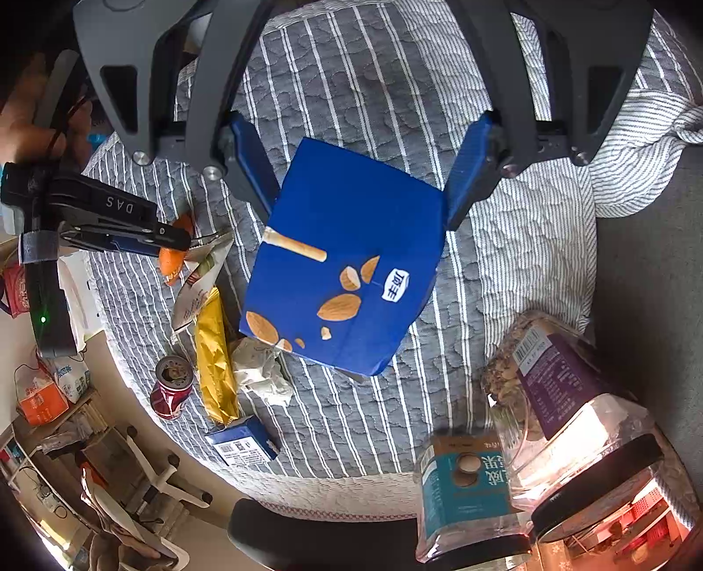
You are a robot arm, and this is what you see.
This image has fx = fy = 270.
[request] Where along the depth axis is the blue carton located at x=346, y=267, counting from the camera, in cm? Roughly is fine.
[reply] 10
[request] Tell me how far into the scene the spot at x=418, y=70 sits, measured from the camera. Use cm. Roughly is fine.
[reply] 15
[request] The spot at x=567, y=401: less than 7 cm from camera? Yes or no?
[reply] no
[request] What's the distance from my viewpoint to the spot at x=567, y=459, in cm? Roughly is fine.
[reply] 9
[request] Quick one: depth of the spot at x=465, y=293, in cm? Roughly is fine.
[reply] 20
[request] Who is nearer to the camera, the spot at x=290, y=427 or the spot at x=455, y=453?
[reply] spot at x=455, y=453
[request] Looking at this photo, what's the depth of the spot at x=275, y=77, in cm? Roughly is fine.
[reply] 16
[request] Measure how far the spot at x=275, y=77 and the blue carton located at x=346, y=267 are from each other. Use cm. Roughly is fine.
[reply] 19
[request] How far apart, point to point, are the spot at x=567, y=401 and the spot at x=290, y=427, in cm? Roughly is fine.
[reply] 27
